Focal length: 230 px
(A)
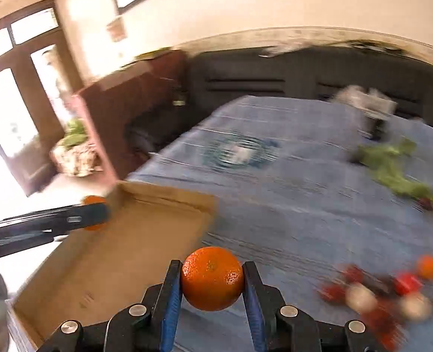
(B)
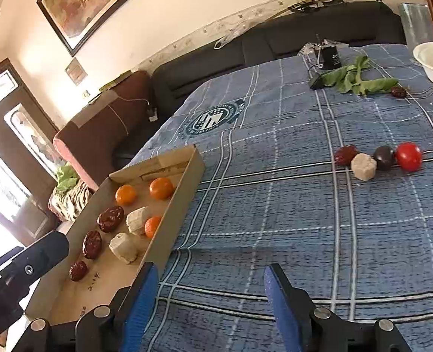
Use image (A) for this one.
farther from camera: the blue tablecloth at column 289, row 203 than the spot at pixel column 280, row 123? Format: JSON {"value": false}
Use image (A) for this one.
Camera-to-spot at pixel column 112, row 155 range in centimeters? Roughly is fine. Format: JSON {"value_cm": 151}
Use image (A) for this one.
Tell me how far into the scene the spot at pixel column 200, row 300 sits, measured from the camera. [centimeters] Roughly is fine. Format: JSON {"value_cm": 10}
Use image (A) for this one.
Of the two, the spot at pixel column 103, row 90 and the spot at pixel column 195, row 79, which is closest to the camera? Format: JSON {"value": "spot at pixel column 103, row 90"}
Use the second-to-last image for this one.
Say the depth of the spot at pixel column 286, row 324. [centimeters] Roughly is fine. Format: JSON {"value_cm": 6}
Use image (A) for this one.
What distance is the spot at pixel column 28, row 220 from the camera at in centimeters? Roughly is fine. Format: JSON {"value_cm": 10}
